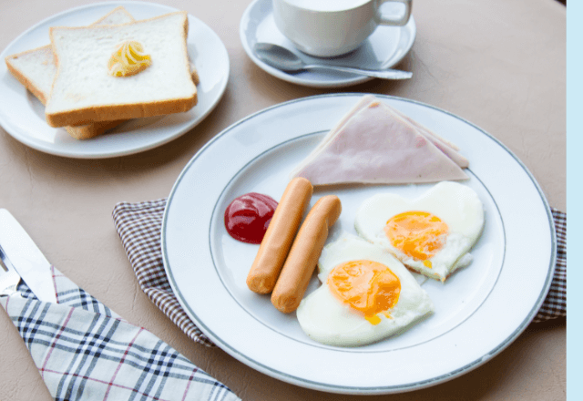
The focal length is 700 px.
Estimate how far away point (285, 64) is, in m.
0.58
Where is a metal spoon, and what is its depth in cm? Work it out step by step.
Position in the image: (299, 65)
Edges: (255, 54), (412, 76)
Size in pixels = √((412 - 255)² + (76 - 54)²) = 159 px
Real size ≈ 13.3 cm
Distance = focal length × real size / size in pixels = 700 × 13.3 / 159 = 58.6 cm
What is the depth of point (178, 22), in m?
0.60
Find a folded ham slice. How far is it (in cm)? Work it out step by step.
Position in the image: (381, 151)
Edges: (313, 149), (466, 160)
Size in pixels = √((466 - 313)² + (160 - 149)²) = 153 px
Real size ≈ 11.2 cm
Distance = focal length × real size / size in pixels = 700 × 11.2 / 153 = 51.2 cm
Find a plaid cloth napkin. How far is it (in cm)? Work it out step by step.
Position in the image: (160, 293)
Edges: (127, 253), (565, 279)
Size in pixels = √((565 - 127)² + (279 - 253)²) = 439 px
Real size ≈ 29.0 cm
Distance = focal length × real size / size in pixels = 700 × 29.0 / 439 = 46.2 cm
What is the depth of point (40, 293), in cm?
44.0
